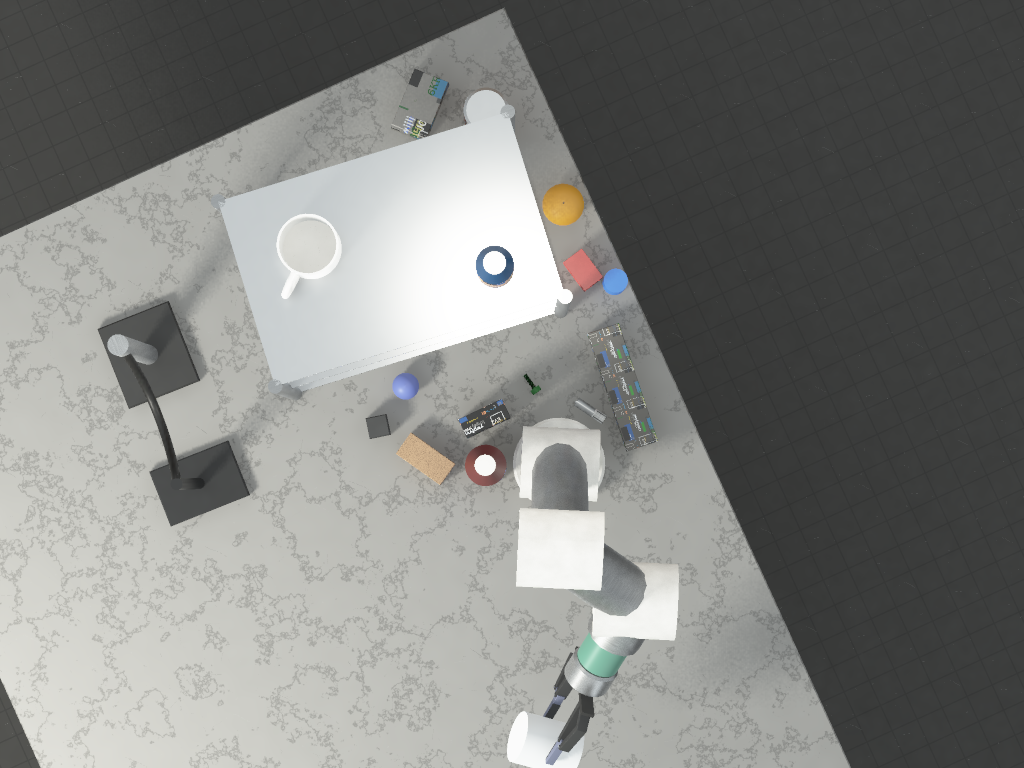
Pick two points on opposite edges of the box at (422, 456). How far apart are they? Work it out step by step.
Actual size ≈ 8.0 cm
Opposite edges: (403, 443), (447, 474)
Apparent size = √((447 − 403)² + (474 − 443)²) = 54 px
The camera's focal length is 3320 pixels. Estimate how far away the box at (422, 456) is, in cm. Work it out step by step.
Depth = focal length × actual size ÷ apparent size = 3320 × 8.0 ÷ 54 = 491.9 cm
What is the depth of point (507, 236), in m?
4.523
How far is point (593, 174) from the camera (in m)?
5.671
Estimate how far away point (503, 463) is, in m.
4.789
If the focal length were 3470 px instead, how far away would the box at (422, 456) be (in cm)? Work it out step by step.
Depth = focal length × actual size ÷ apparent size = 3470 × 8.0 ÷ 54 = 514.1 cm
